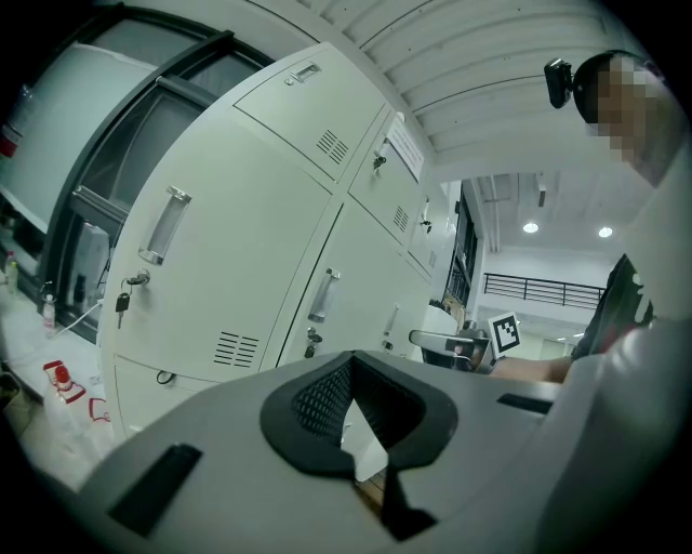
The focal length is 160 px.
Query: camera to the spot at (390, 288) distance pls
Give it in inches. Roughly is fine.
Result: ~19 in
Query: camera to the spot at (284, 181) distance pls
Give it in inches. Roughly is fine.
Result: ~10 in
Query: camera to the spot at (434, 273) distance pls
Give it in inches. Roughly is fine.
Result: ~28 in
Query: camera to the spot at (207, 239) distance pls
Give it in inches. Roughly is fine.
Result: ~8 in
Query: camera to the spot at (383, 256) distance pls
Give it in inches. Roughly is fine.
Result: ~18 in
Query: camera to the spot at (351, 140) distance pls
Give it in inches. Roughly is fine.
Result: ~13 in
